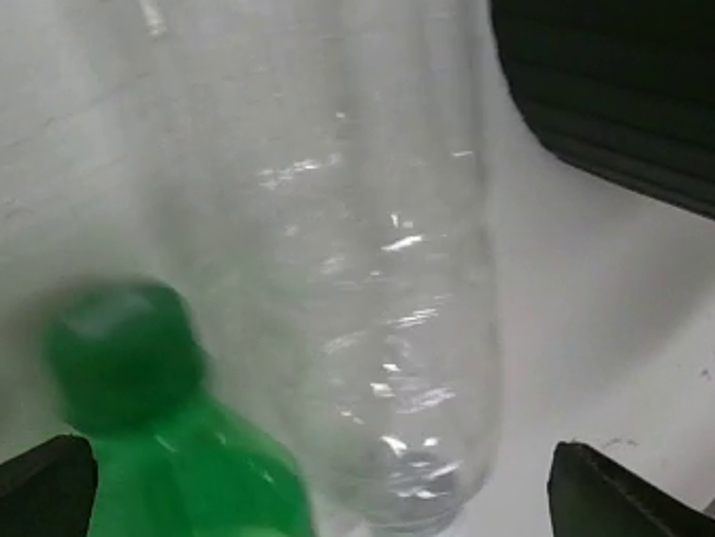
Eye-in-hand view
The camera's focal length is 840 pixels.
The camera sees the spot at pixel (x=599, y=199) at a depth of 33 cm.
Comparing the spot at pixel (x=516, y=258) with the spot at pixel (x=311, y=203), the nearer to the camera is the spot at pixel (x=311, y=203).
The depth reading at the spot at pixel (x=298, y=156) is 22 cm.
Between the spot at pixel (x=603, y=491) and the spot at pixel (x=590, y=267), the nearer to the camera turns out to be the spot at pixel (x=603, y=491).
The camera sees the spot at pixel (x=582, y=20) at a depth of 23 cm.
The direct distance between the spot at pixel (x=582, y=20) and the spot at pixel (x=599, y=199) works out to 11 cm.
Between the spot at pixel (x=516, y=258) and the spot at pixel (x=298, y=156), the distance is 11 cm.
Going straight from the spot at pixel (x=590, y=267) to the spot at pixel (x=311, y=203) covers 15 cm.
